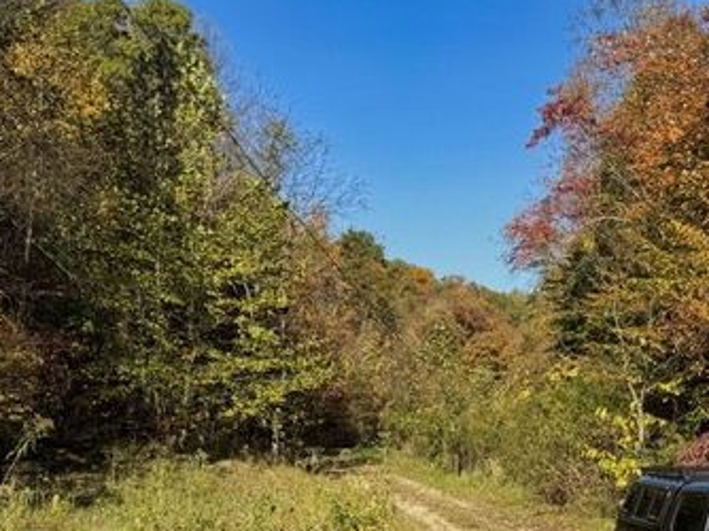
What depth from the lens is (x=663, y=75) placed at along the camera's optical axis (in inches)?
856

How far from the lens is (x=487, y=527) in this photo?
17703mm

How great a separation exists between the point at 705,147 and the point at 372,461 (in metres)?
16.7

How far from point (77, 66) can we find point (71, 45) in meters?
0.86

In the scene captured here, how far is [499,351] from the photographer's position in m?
45.8

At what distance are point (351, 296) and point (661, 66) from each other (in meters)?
21.1

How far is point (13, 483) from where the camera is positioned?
1741cm

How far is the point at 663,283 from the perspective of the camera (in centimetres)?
1602

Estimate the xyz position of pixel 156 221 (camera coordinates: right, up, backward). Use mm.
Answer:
(-4879, 995, -26101)

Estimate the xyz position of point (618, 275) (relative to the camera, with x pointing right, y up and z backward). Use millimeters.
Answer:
(5295, -178, -18892)

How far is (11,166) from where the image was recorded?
24194mm

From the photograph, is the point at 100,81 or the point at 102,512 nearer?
the point at 102,512

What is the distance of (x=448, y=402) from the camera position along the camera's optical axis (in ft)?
102

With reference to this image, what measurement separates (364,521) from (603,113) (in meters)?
19.1

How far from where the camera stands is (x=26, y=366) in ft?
63.8

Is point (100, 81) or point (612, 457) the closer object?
point (612, 457)

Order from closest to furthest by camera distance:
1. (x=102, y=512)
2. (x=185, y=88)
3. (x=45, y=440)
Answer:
(x=102, y=512)
(x=45, y=440)
(x=185, y=88)

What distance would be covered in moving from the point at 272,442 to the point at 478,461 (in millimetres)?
6574

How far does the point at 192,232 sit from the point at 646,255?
12847 millimetres

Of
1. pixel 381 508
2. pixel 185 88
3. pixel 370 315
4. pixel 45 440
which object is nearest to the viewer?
pixel 381 508

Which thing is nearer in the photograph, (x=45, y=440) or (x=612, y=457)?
(x=612, y=457)

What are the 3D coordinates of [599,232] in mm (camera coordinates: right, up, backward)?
(5679, 767, -21974)

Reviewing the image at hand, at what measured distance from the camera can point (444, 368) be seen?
118ft
